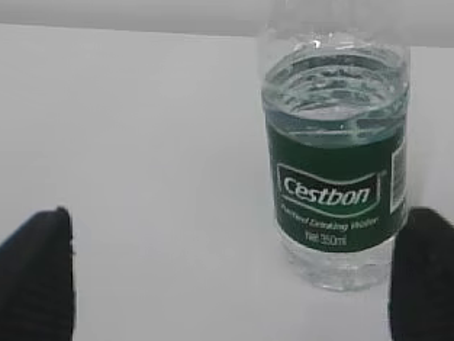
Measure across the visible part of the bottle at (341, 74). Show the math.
Real size ≈ 5.7 cm
Edge pixels: (262, 81), (408, 70)
Size in pixels = √((408 − 262)² + (81 − 70)²) = 146 px
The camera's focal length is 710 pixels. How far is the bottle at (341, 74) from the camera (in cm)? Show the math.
Distance from the camera = focal length × real size / size in pixels = 710 × 5.7 / 146 = 27.7 cm
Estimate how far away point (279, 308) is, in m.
0.302
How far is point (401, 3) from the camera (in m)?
0.492
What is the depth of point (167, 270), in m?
0.330
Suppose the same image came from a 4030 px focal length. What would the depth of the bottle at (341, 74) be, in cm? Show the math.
Distance from the camera = focal length × real size / size in pixels = 4030 × 5.7 / 146 = 157.3 cm
